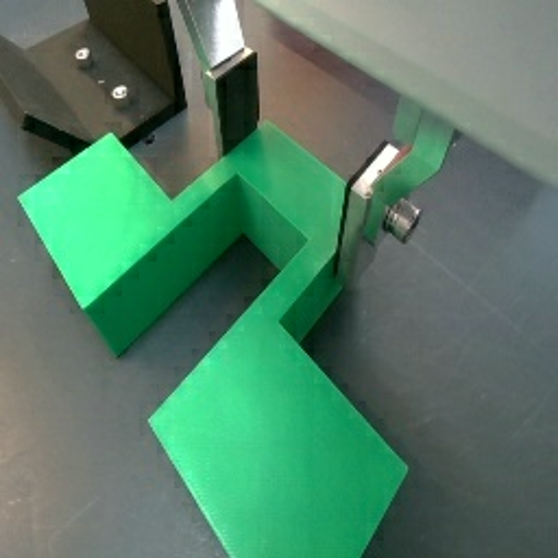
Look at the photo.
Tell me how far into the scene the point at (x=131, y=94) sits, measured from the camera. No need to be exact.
Roughly 21 centimetres.
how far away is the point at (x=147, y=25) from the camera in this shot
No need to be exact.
Looks like 19 centimetres.
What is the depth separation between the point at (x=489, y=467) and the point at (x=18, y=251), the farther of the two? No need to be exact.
I'd say 5 centimetres.
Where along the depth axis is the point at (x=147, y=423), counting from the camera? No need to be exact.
Maybe 13 centimetres.
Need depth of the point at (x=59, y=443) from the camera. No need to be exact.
Estimated at 13 centimetres.
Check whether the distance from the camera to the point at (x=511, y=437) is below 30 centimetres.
yes
